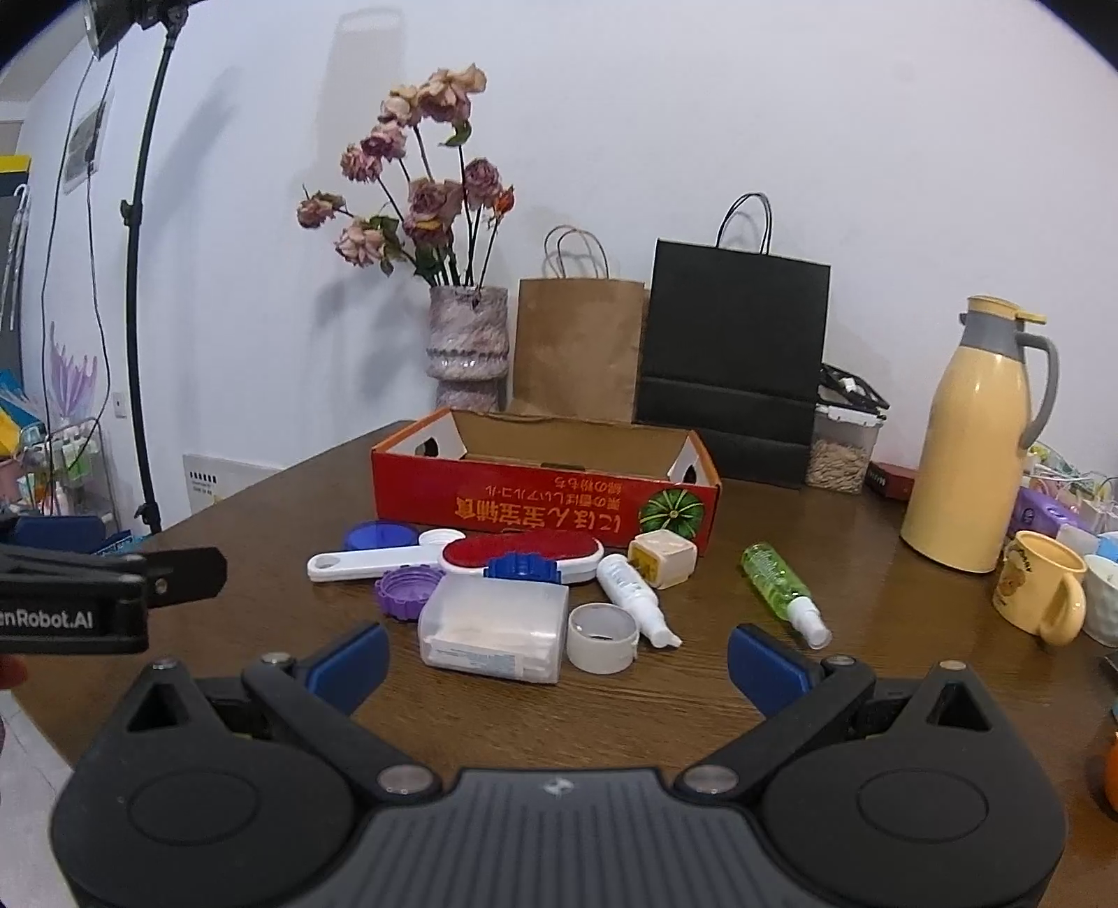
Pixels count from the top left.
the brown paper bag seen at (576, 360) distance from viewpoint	769 millimeters
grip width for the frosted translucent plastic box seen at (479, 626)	86 millimeters
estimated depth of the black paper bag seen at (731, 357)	674 millimeters
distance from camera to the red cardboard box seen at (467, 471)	468 millimeters
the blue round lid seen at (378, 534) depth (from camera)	437 millimeters
